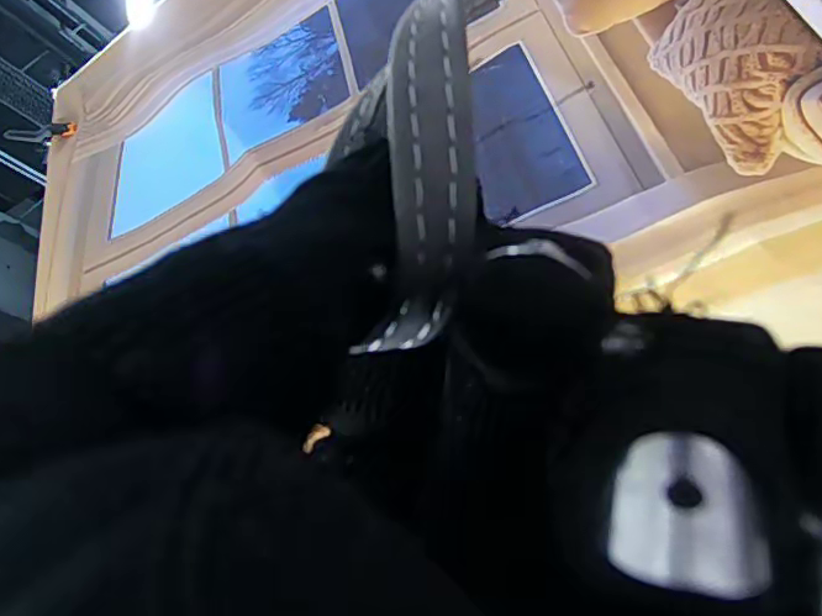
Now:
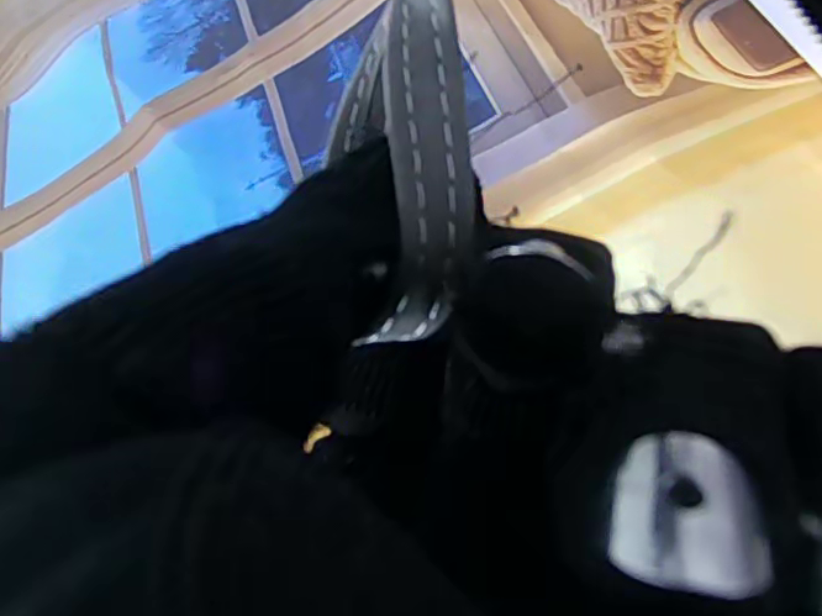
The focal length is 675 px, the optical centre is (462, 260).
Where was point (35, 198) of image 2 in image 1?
[140, 231]
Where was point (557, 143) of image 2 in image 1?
[652, 218]
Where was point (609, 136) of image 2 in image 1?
[707, 213]
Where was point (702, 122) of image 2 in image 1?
[809, 206]
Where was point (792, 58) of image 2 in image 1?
out of view
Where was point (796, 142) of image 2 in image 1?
out of view
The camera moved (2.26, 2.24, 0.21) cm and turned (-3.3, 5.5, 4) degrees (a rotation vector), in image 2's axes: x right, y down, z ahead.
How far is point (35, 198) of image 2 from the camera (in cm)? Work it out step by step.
Same point in image 1: (140, 231)
Lens distortion: small
With the camera's turn undone = (140, 231) rotated by (3.3, -5.5, -4) degrees = (52, 216)
Disparity in y = 216 − 198 = 18 px
Pixels from centre = 216 − 260 = -44 px
Depth = (focal length × move down − pixels from centre × move ahead) / disparity = (675 × 2.24 − (-44) × 0.21) / 18 = (1512 − (-9.24)) / 18 = 1521.24 / 18 = 84.5 cm
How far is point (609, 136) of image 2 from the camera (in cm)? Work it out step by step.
Same point in image 1: (707, 213)
Lens distortion: small
With the camera's turn undone = (707, 213) rotated by (3.3, -5.5, -4) degrees = (632, 161)
Disparity in y = 161 − 136 = 25 px
Pixels from centre = 161 − 260 = -99 px
Depth = (focal length × move down − pixels from centre × move ahead) / disparity = (675 × 2.24 − (-99) × 0.21) / 25 = (1512 − (-20.79)) / 25 = 1532.79 / 25 = 61.3 cm
